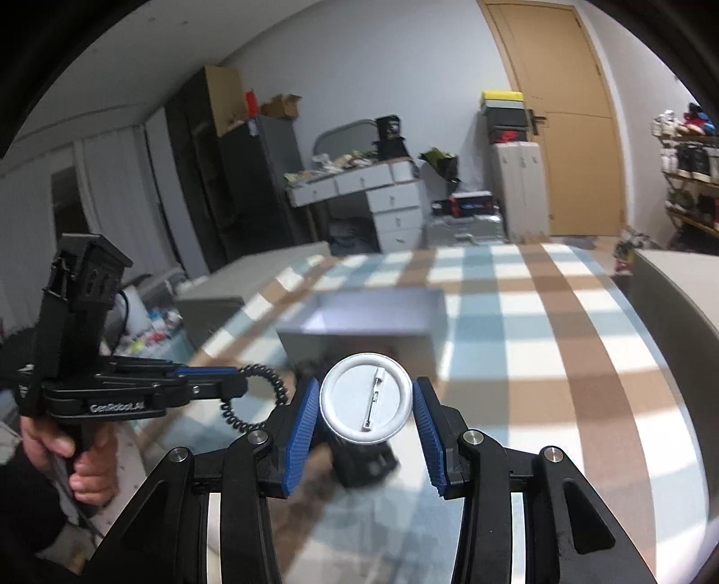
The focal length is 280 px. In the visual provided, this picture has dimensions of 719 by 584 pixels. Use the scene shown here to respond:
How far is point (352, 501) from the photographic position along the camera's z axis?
0.173 metres

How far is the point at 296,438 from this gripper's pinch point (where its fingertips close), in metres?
0.056

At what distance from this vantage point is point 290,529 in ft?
0.507

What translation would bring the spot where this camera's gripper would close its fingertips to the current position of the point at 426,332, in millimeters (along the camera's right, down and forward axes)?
(51, -18, 111)

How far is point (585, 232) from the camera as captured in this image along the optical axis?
1.670 m

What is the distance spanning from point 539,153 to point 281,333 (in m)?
1.697

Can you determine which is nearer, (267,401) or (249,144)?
(267,401)

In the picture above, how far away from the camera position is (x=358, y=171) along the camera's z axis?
1.662m

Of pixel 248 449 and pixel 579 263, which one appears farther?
pixel 579 263

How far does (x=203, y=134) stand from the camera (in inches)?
75.29

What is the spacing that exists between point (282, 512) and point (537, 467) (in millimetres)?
195

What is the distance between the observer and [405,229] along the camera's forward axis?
179.2 cm

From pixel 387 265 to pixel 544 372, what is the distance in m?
0.447

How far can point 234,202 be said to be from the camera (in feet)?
6.892

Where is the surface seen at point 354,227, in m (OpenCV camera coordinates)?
(-0.100, -0.662, 2.112)

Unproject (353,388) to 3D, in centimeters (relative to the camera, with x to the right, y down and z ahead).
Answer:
(-0.6, 3.4, 11.9)

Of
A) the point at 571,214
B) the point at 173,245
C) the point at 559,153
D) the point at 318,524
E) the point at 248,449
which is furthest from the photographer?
the point at 173,245

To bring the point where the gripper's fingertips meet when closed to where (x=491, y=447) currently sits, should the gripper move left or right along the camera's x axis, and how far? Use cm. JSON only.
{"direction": "right", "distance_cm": 3.6}

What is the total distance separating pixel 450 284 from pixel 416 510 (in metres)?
0.379

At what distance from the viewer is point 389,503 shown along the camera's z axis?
16.5 cm

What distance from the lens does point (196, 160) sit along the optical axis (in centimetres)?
206.7

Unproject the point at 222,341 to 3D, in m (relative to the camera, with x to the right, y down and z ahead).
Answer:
(-0.266, 0.055, 0.461)

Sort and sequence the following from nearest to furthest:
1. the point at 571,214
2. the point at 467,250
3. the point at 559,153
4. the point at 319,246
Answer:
1. the point at 467,250
2. the point at 319,246
3. the point at 559,153
4. the point at 571,214

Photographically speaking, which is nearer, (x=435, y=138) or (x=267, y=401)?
(x=267, y=401)

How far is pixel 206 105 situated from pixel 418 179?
2134mm

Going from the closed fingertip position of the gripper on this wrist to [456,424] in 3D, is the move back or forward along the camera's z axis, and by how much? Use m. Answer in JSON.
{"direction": "back", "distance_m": 0.045}

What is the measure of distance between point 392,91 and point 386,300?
7.056 ft
